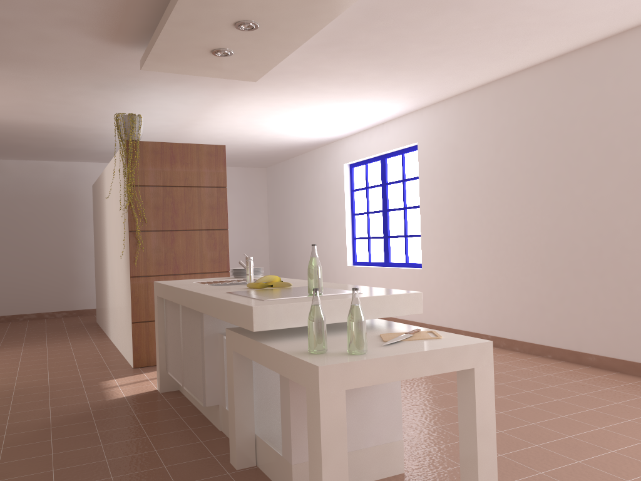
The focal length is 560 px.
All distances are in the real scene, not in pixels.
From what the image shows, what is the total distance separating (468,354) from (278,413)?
85 centimetres

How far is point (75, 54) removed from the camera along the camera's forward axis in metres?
4.10

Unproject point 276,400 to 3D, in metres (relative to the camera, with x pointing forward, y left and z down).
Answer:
(2.37, 0.19, 0.68)

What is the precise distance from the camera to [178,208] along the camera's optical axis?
5.05 metres

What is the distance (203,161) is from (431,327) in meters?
3.02

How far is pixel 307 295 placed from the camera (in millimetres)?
2522

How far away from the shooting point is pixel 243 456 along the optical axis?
8.50 feet

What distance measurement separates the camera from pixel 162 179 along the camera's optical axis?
500 cm

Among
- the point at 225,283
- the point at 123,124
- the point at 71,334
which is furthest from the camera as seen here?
the point at 71,334

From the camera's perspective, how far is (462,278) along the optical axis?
5.67 meters

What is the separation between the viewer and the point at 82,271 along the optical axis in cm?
902

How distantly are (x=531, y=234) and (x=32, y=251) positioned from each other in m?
7.45

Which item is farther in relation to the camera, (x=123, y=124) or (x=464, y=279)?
(x=464, y=279)

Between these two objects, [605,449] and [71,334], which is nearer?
[605,449]

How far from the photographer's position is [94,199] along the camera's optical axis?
25.7 ft

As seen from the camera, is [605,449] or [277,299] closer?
[277,299]

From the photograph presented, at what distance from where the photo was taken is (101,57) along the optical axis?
4.20m

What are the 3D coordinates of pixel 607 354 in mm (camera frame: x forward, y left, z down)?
(4230, -2187, 866)

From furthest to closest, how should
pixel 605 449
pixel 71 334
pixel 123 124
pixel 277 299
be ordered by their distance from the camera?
pixel 71 334 > pixel 123 124 > pixel 605 449 > pixel 277 299

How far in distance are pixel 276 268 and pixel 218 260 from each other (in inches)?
195

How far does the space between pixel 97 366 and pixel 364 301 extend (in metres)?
3.50

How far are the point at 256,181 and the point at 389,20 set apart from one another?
6925 millimetres

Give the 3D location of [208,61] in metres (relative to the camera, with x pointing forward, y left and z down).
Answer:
(3.94, 0.79, -1.27)
